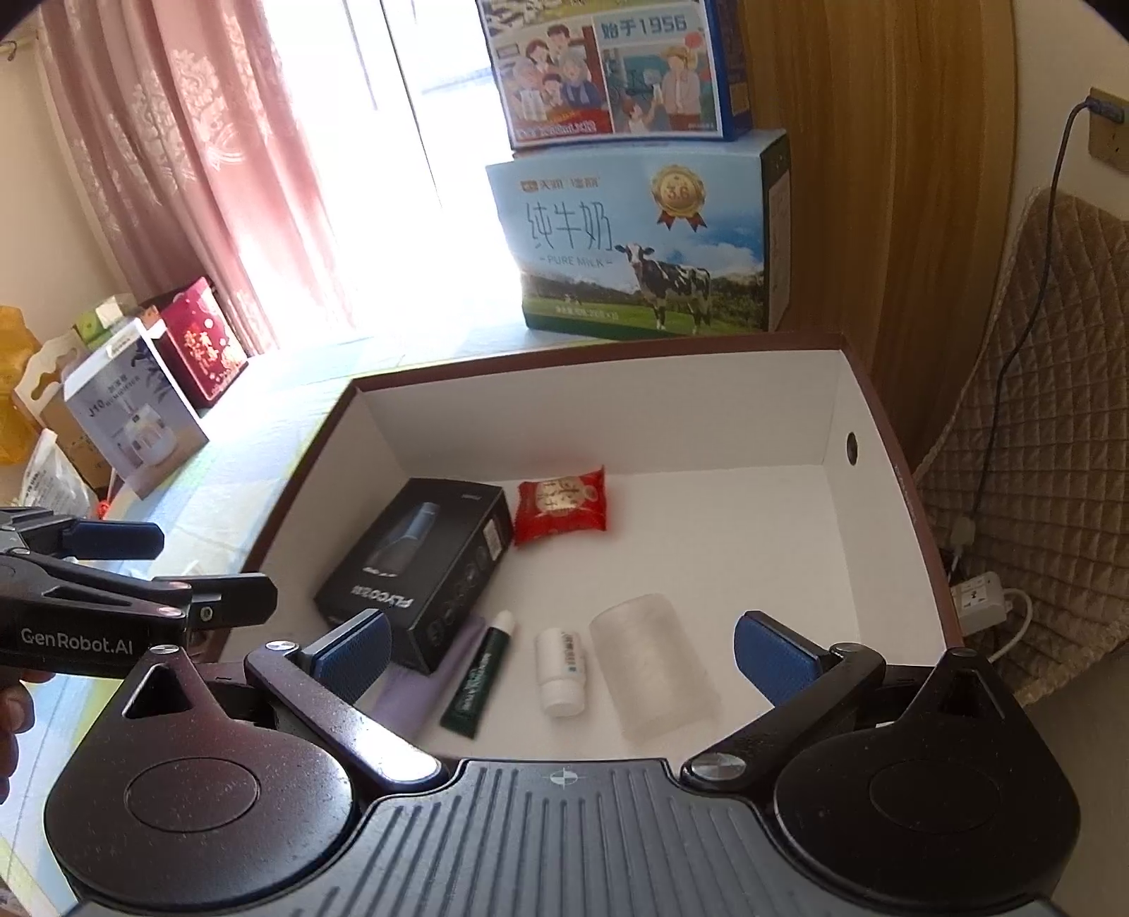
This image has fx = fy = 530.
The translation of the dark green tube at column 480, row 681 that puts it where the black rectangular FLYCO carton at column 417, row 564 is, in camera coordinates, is 1.5 in to the left, 2.7 in up and 0.4 in forward.
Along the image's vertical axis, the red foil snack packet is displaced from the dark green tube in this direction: up.
